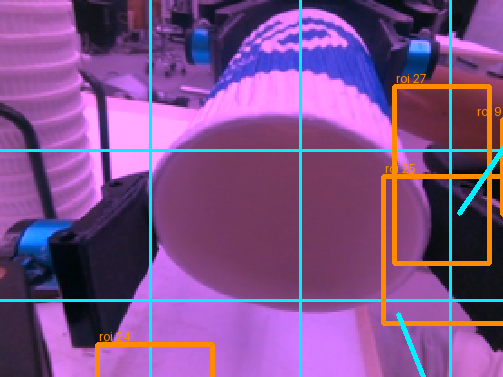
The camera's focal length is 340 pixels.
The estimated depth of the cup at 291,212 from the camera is 8 cm.
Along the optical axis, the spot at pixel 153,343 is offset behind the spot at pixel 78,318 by 13 cm.
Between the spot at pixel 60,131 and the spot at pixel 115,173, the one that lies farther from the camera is the spot at pixel 115,173.
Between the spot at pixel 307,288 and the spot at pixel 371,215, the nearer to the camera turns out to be the spot at pixel 371,215.
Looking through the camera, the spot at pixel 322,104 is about 7 cm away.
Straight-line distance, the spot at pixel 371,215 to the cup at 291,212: 2 cm.
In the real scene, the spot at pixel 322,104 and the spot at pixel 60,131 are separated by 18 cm, point to point.
